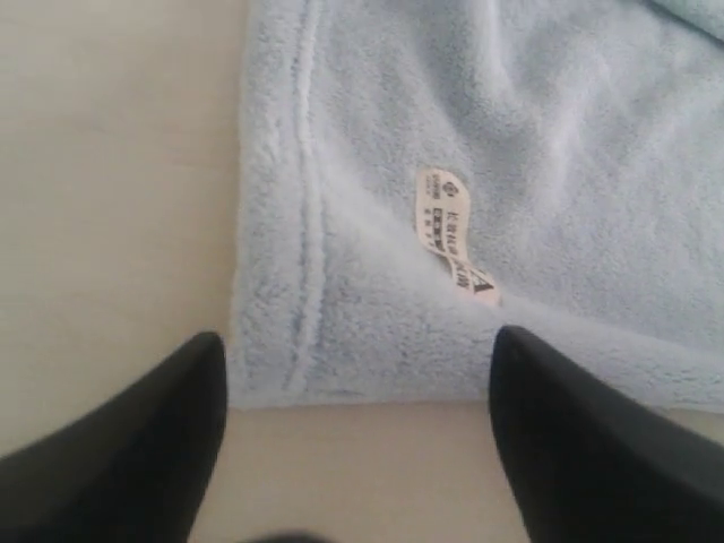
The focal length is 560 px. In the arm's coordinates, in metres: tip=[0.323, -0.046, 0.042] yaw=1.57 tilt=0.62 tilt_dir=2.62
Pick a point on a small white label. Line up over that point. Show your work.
Small white label: at (444, 198)
Spot straight below the gripper: (327, 384)
Gap right in the picture ≈ 0.050 m
Gap up in the picture ≈ 0.062 m
Picture right, in the arm's axes = (cos(yaw), sin(yaw)) = (cos(1.57), sin(1.57)) = (0.001, 1.000)
Picture up, in the arm's axes = (-sin(yaw), cos(yaw)) = (-1.000, 0.001)
Move = gap right × picture right + gap up × picture up = 0.050 × (0.001, 1.000) + 0.062 × (-1.000, 0.001) = (-0.062, 0.050) m
New position = tip + move = (0.323, -0.046) + (-0.062, 0.050) = (0.261, 0.004) m
Length of the move = √((-0.062)² + 0.050²) = 0.080 m
Already lined up (within 0.02 m)? 0.080 ≥ 0.02, so no
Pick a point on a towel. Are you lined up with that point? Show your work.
Towel: at (571, 112)
Spot straight below the gripper: (327, 384)
Gap right in the picture ≈ 0.108 m
Gap up in the picture ≈ 0.102 m
Picture right, in the arm's axes = (cos(yaw), sin(yaw)) = (cos(1.57), sin(1.57)) = (0.001, 1.000)
Picture up, in the arm's axes = (-sin(yaw), cos(yaw)) = (-1.000, 0.001)
Move = gap right × picture right + gap up × picture up = 0.108 × (0.001, 1.000) + 0.102 × (-1.000, 0.001) = (-0.102, 0.108) m
New position = tip + move = (0.323, -0.046) + (-0.102, 0.108) = (0.221, 0.062) m
Length of the move = √((-0.102)² + 0.108²) = 0.149 m
Lined up (within 0.02 m)? 0.149 ≥ 0.02, so no
